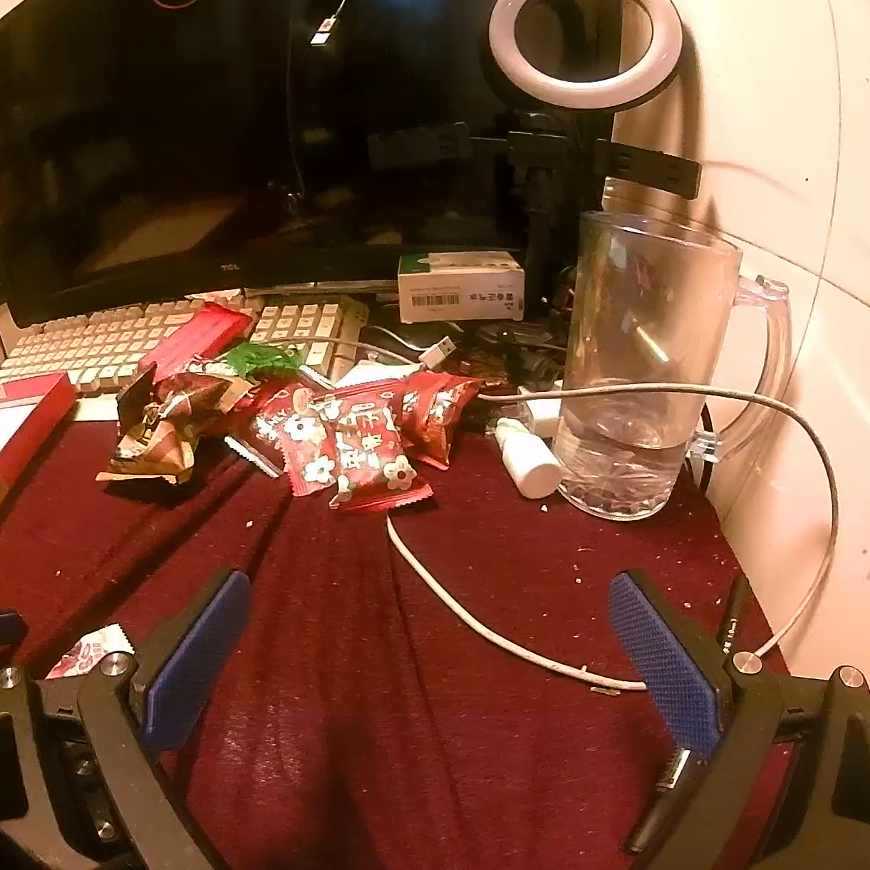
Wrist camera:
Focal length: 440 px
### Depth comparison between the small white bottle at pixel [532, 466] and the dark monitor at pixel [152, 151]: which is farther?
the dark monitor

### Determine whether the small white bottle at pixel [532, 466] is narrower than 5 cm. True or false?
true

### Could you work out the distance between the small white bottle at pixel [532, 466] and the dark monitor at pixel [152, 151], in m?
0.438 m

